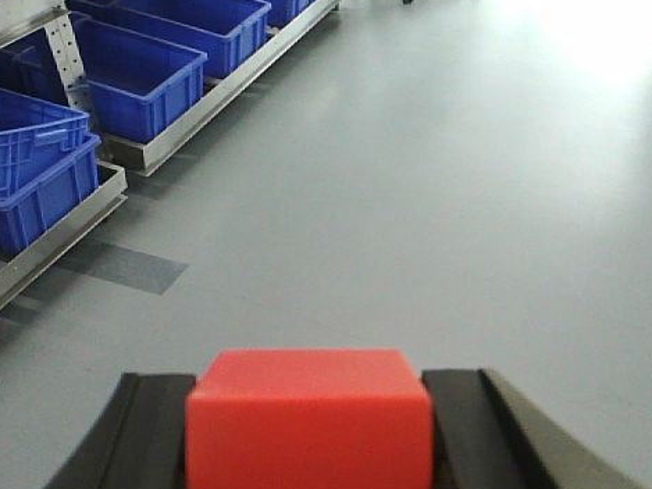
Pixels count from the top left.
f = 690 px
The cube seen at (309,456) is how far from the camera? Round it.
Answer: around 4 inches
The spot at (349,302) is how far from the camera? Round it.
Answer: around 66 inches
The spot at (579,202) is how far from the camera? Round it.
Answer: around 75 inches
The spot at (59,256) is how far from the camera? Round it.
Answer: around 69 inches
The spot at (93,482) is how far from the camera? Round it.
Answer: around 3 inches
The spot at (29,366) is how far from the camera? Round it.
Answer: around 62 inches
